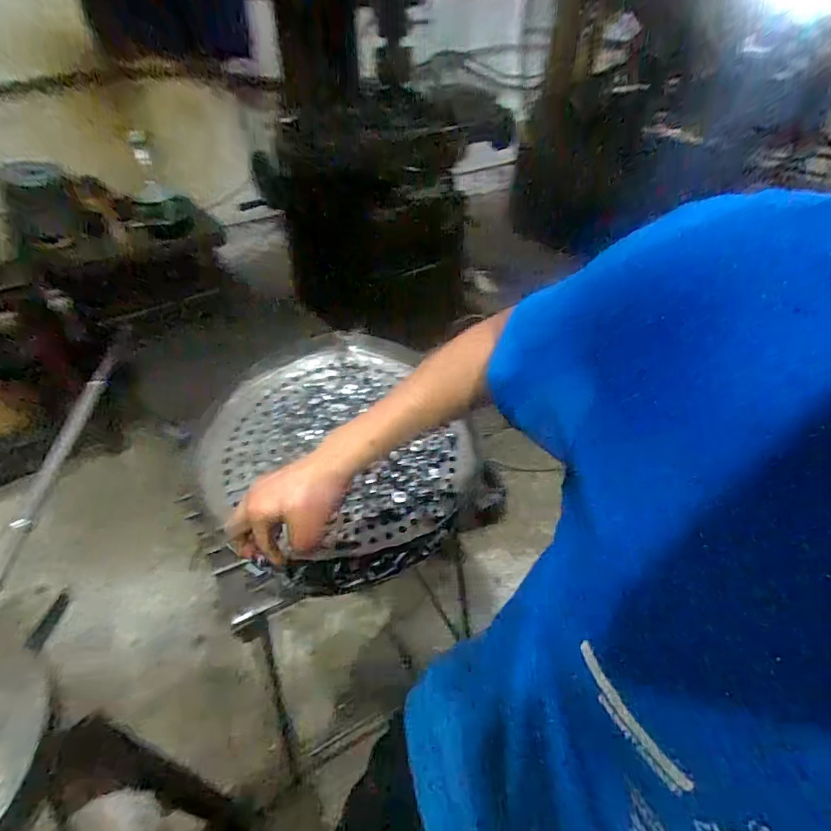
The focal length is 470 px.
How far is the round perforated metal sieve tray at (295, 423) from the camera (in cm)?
68.3
